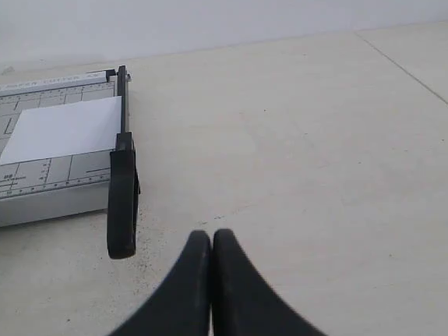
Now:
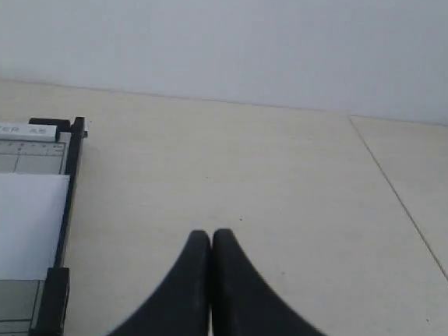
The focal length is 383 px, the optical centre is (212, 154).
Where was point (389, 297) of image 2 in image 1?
[404, 135]
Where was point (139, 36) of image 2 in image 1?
[155, 0]
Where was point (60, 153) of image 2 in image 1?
[112, 87]
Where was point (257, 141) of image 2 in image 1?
[272, 62]
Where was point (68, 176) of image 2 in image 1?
[120, 96]
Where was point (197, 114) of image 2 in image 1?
[217, 56]
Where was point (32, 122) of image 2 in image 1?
[87, 73]
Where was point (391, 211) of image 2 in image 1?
[402, 84]
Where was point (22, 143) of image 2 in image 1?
[83, 86]
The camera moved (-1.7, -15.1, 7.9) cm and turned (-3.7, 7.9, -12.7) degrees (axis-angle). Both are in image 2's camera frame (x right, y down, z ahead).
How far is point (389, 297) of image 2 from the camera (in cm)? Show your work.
Match in image 1: (404, 135)
Lens distortion: small
Without the rotation = (404, 135) rotated by (3.7, -7.9, 12.7) degrees = (345, 147)
Shift in y = 147 - 297 = -150 px
Pixels from centre = 147 - 154 = -7 px
Depth = (focal length × move down - pixels from centre × move ahead) / shift = (383 × (-15.1) - (-7) × 7.9) / (-150) = (-5783.3 - (-55.3)) / (-150) = -5728 / (-150) = 38.2 cm
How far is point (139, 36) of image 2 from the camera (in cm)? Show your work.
Match in image 1: (155, 0)
Lens distortion: small
Without the rotation = (155, 0) rotated by (3.7, -7.9, 12.7) degrees = (138, -49)
Shift in y = -49 - 36 = -85 px
Pixels from centre = -49 - 154 = -203 px
Depth = (focal length × move down - pixels from centre × move ahead) / shift = (383 × (-15.1) - (-203) × 7.9) / (-85) = (-5783.3 - (-1603.7)) / (-85) = -4179.6 / (-85) = 49.2 cm
